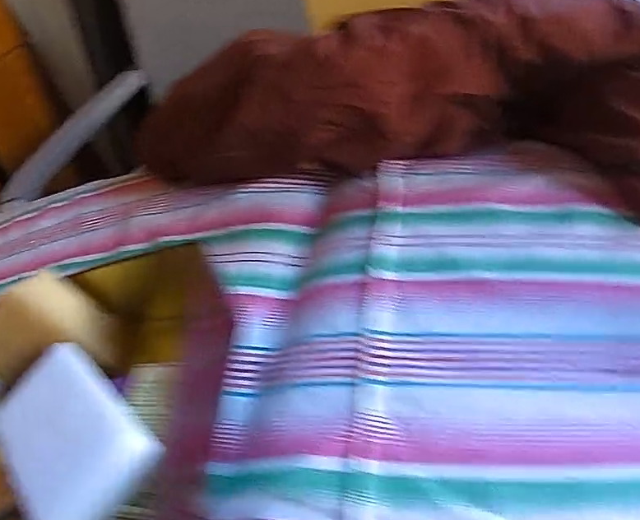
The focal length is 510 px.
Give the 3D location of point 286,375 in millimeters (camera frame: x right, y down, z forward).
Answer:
(-16, 57, 245)

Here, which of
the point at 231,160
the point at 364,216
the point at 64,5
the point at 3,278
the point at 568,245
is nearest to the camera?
the point at 568,245

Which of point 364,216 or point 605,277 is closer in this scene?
point 605,277

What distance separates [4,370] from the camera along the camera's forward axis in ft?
0.794

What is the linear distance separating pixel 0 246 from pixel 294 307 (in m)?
0.403

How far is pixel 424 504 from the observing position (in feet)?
0.591

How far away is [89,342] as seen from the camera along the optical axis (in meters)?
0.258

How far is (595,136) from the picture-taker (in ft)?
1.021

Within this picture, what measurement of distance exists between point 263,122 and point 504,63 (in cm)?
17.4

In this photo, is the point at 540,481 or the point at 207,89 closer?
the point at 540,481

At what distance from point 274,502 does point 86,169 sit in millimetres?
1396

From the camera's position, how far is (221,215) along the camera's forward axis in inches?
14.78

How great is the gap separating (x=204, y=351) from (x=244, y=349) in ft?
0.189

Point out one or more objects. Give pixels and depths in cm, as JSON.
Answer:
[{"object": "white block", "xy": [69, 448], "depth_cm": 16.8}, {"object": "bedspread", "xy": [509, 406], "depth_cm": 20.7}, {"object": "box", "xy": [180, 439], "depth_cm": 17.8}]

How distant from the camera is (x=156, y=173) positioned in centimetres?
44.7

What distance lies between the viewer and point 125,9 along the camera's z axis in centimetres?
90.7

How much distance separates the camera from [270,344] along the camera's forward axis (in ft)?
0.905

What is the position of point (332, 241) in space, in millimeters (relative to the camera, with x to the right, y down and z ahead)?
(8, -12, 323)
